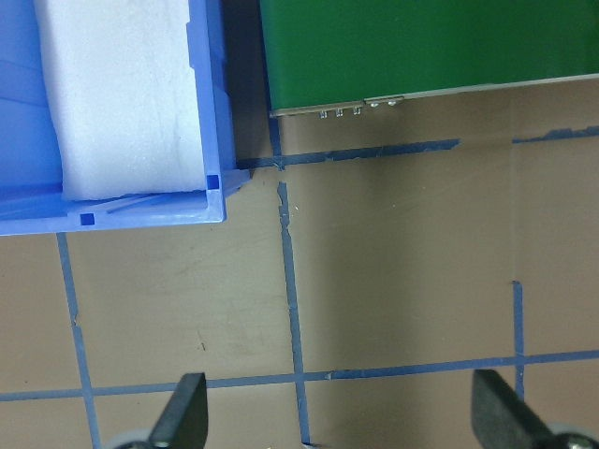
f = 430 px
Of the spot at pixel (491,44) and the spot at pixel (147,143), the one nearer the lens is the spot at pixel (491,44).
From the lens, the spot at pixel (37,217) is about thirty-three centimetres away.
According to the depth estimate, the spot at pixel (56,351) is forty-eight centimetres from the camera.
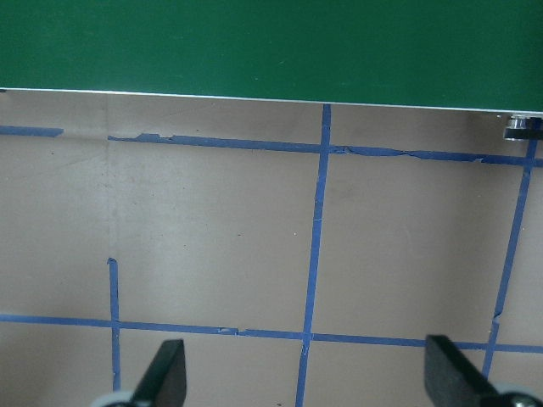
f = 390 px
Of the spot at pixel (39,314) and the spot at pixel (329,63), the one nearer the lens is the spot at pixel (329,63).
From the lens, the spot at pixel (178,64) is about thirty-seven centimetres away.
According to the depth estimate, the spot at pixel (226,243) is forty-eight centimetres from the camera.
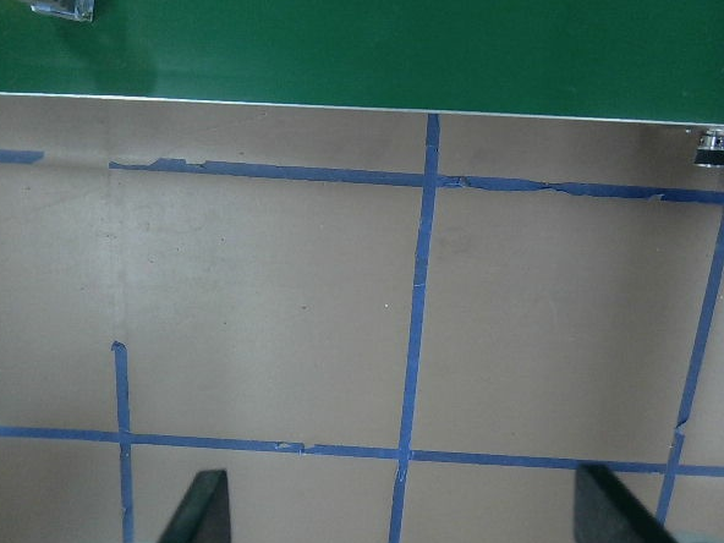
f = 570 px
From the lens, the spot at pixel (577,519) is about fourteen centimetres away.
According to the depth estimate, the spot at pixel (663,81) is thirty-six centimetres from the camera.
